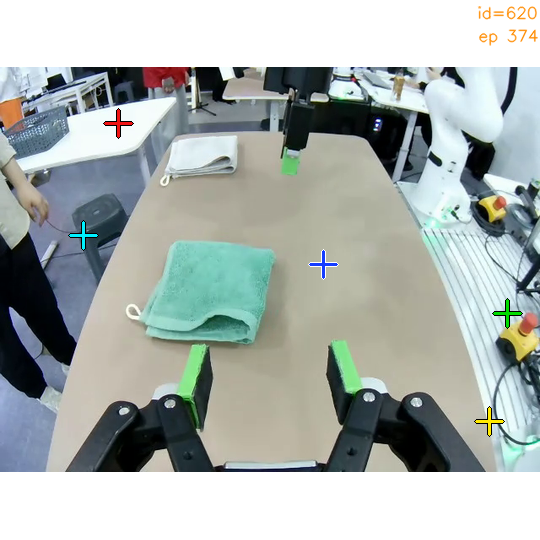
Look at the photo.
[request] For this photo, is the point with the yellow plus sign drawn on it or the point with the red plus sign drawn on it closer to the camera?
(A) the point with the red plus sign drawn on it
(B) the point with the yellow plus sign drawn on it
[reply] (B) the point with the yellow plus sign drawn on it
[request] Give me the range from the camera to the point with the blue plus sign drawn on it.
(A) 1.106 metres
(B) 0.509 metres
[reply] (B) 0.509 metres
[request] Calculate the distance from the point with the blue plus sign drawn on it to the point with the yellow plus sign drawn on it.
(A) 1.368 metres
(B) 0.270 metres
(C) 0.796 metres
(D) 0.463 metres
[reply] (D) 0.463 metres
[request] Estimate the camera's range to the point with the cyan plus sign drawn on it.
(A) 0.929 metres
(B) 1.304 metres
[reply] (B) 1.304 metres
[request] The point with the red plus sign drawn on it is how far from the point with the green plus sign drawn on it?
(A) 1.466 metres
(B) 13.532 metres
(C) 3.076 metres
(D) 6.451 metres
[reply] (A) 1.466 metres
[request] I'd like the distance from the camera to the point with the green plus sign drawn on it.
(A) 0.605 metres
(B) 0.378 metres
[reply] (A) 0.605 metres
